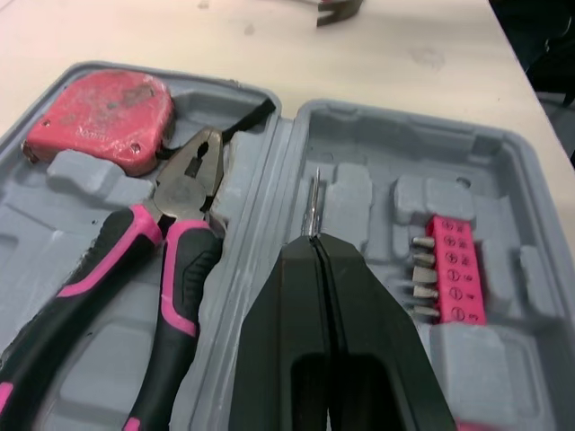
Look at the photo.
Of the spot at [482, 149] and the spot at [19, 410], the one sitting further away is the spot at [482, 149].
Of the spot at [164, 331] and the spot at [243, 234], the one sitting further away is the spot at [243, 234].
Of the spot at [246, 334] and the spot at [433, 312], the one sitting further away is the spot at [433, 312].
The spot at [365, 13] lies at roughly 290mm from the camera.
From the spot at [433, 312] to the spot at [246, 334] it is 91mm.
